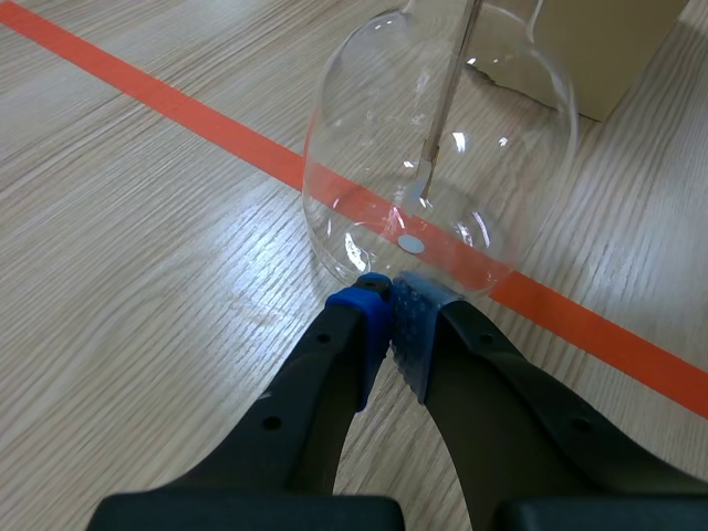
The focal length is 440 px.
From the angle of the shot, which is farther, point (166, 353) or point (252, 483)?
point (166, 353)

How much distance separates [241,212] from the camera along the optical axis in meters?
0.20

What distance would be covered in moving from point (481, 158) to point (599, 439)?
18.9cm

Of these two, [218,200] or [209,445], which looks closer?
[209,445]

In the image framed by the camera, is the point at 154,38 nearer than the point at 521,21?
No

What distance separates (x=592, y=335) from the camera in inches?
7.11

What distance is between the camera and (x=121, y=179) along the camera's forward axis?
20.8cm

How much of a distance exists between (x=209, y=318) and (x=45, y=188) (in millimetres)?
109

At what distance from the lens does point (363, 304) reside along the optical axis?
4.31 inches

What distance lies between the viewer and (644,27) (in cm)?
21.3

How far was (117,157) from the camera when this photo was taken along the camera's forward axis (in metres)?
0.21

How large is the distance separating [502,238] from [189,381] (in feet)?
0.48

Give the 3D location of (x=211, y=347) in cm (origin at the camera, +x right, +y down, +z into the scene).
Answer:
(-5.6, 2.8, 16.7)

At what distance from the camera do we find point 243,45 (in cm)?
27.1

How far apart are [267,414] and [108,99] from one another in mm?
239

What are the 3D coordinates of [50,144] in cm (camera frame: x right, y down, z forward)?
(-15.5, -6.6, 21.7)

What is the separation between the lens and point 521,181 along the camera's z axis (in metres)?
0.22
